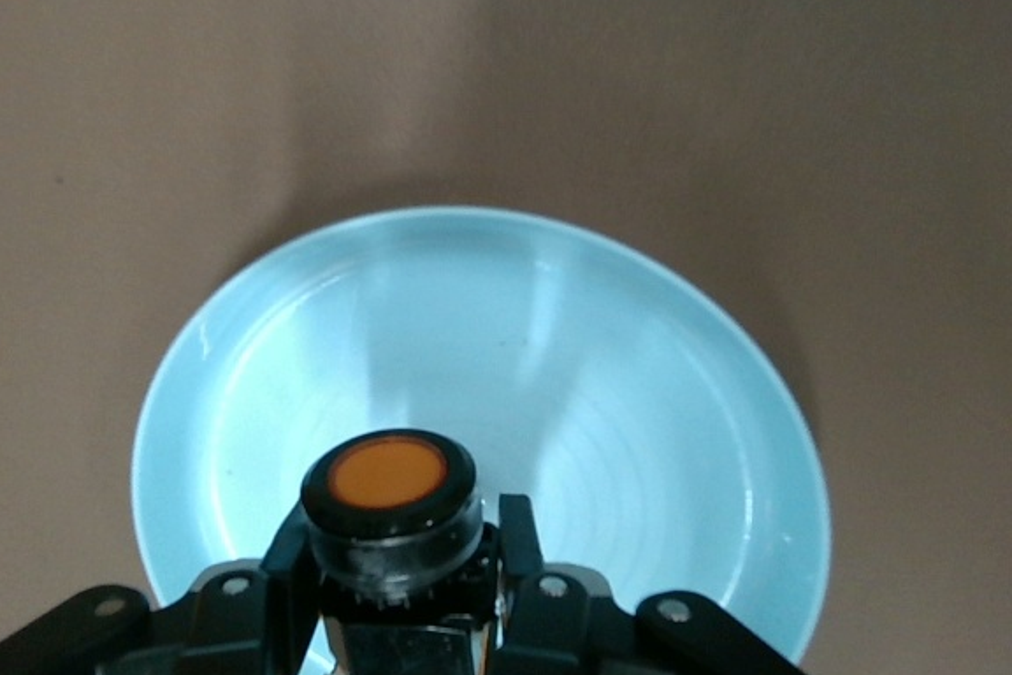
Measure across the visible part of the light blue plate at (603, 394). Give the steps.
Real size: about 16.8 cm
Edges: (152, 389), (814, 450)
Apparent size = sqrt((814 - 152)^2 + (450 - 389)^2) = 665 px
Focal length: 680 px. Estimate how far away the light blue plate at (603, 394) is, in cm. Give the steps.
Depth = focal length * real size / apparent size = 680 * 16.8 / 665 = 17.2 cm
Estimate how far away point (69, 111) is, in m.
0.180
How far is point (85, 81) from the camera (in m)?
0.177
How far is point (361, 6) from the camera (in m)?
0.163
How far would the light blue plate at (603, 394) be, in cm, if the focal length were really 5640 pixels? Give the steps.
Depth = focal length * real size / apparent size = 5640 * 16.8 / 665 = 142.5 cm
